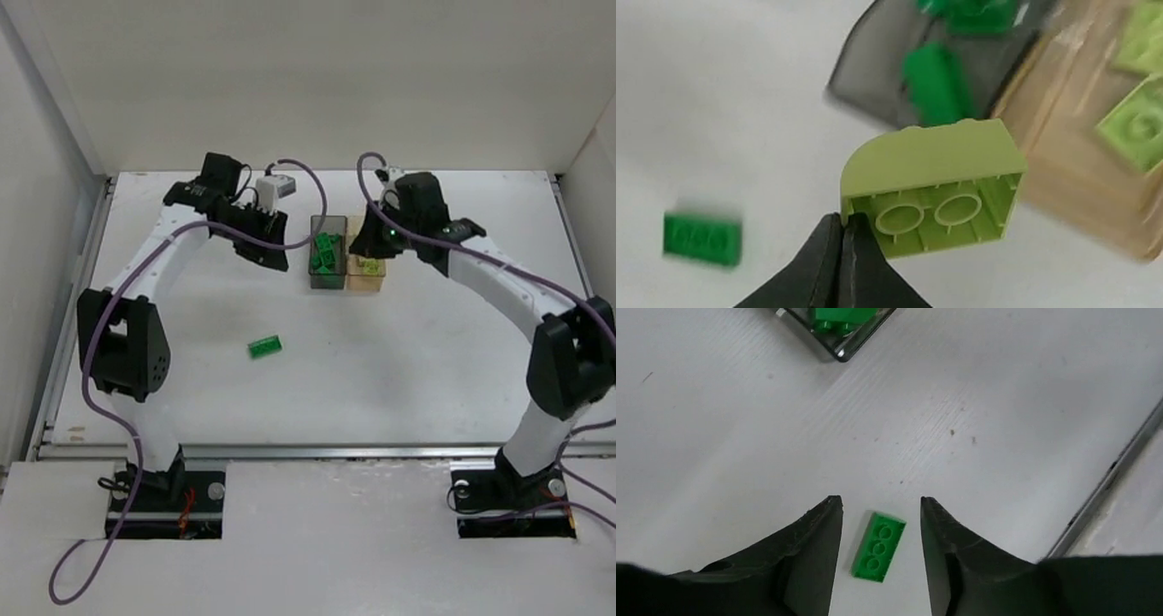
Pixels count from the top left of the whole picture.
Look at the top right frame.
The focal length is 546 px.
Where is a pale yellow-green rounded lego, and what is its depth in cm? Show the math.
Location: (935, 185)
Edges: (840, 203), (1024, 172)
Apparent span = √((1024 - 840)² + (203 - 172)²) = 187 px
Physical span ≈ 4.7 cm
Distance from the camera = focal length × physical span / apparent span = 546 × 4.7 / 187 = 13.7 cm
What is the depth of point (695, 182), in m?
0.394
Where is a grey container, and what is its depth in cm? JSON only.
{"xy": [884, 48], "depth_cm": 32.2}
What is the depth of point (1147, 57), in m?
0.239
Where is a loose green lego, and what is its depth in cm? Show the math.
Location: (701, 238)
Edges: (698, 259), (706, 217)
Apparent span = √((706 - 698)² + (259 - 217)²) = 43 px
Physical span ≈ 3.0 cm
Distance from the camera = focal length × physical span / apparent span = 546 × 3.0 / 43 = 38.1 cm
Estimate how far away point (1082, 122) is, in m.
0.273
